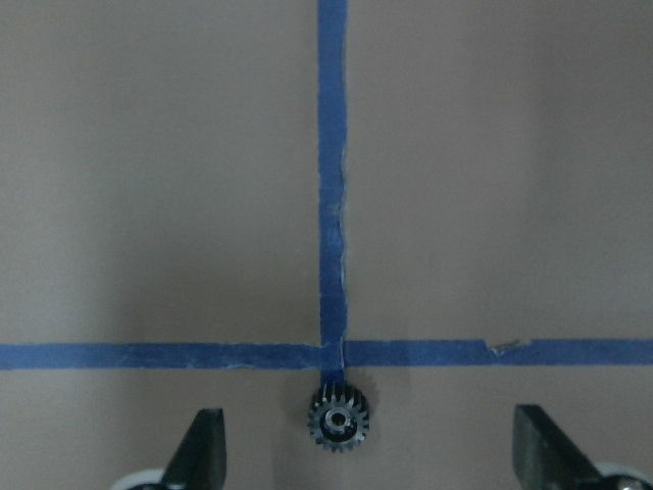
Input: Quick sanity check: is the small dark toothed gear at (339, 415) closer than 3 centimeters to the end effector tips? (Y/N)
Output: Y
